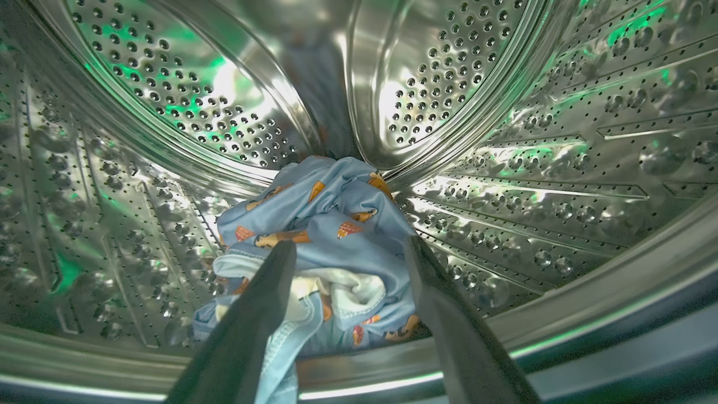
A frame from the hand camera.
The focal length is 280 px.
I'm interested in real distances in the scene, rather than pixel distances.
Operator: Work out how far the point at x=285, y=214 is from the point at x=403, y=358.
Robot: 15 cm.
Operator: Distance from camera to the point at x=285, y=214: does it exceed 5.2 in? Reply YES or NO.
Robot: YES.
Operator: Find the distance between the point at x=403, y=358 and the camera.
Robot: 15 cm.
